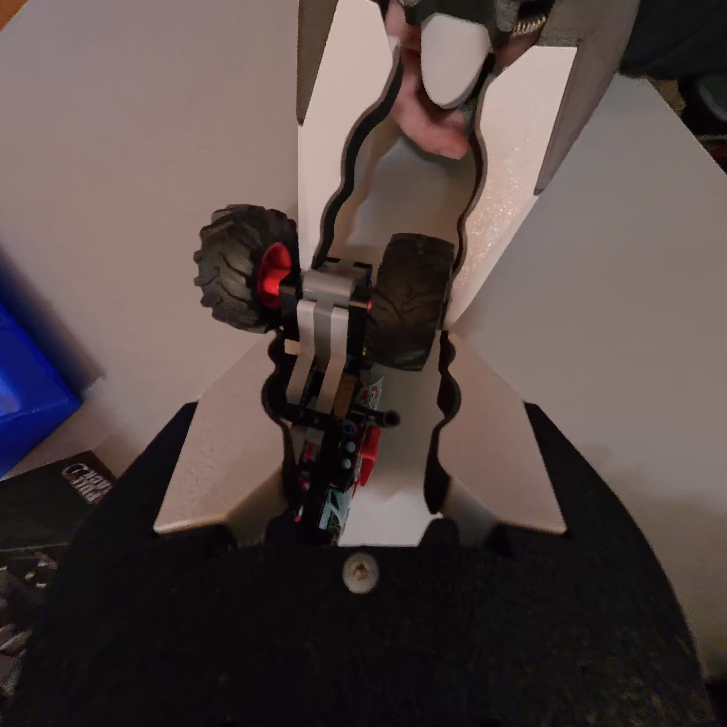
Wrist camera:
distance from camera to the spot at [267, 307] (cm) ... 13.7
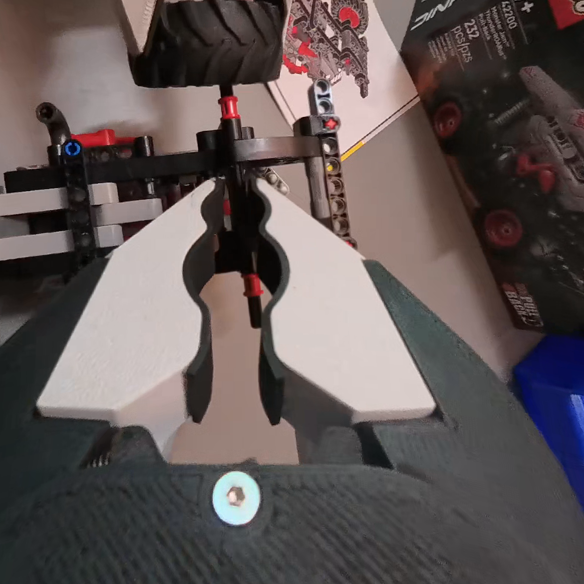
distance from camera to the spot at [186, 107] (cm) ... 22.1
